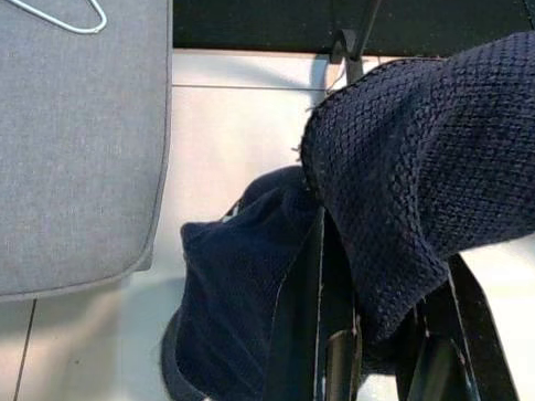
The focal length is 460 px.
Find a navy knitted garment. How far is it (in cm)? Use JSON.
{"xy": [435, 158], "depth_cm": 6.3}
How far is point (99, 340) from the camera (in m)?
0.636
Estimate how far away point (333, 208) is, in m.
0.074
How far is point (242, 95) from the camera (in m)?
0.835
